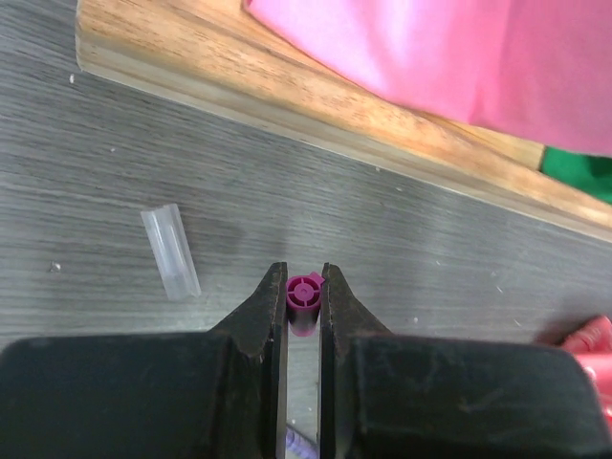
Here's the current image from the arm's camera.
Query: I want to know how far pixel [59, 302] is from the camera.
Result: approx. 5.7 inches
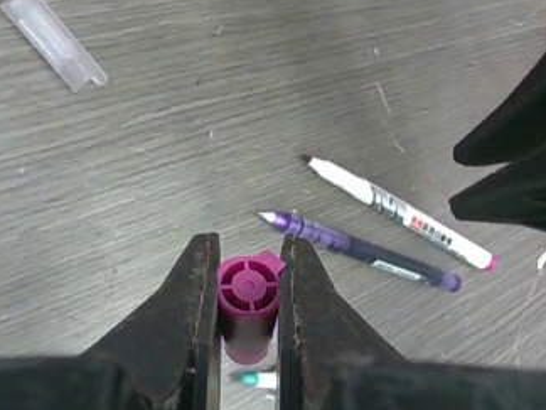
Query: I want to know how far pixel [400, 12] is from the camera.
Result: approx. 14.0 inches
